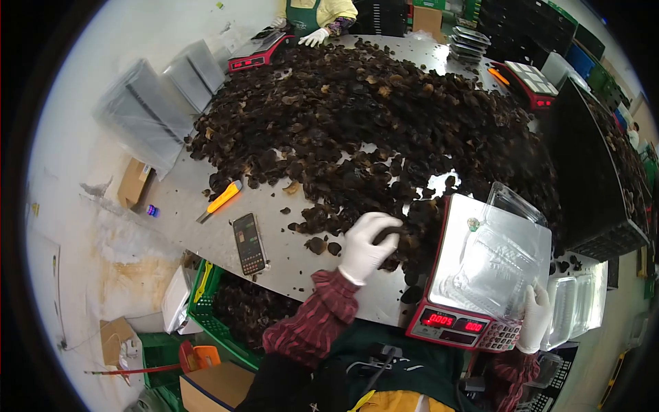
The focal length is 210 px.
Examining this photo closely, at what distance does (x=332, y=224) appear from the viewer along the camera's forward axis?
50.1cm

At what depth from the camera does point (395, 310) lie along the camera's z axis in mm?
431

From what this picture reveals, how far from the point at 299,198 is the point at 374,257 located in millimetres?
299

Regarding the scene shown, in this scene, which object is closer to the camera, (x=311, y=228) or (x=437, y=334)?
(x=437, y=334)

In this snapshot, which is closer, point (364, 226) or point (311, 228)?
point (364, 226)

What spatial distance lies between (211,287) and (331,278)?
33.46 inches

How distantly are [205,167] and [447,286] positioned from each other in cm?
85.2

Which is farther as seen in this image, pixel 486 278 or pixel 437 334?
pixel 437 334

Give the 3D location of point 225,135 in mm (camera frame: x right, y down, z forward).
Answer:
(-394, -260, 559)

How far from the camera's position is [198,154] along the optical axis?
2.200 feet

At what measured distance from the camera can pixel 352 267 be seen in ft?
1.077

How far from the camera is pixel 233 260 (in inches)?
20.19

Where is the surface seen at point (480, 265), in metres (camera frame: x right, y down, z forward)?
(0.251, 0.093, 0.338)

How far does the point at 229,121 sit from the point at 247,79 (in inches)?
15.43

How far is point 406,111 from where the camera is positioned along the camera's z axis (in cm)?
51.4

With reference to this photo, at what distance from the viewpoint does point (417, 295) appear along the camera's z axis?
0.418m

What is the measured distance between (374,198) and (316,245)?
6.96 inches

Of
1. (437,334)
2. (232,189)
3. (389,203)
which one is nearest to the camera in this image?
(437,334)

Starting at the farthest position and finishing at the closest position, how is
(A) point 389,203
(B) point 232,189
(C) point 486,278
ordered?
(B) point 232,189, (A) point 389,203, (C) point 486,278

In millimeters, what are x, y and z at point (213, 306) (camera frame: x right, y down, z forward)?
(-685, 455, 842)

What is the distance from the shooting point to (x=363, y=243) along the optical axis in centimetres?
33.0

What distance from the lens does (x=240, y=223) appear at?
0.533m

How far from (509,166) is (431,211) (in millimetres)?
289
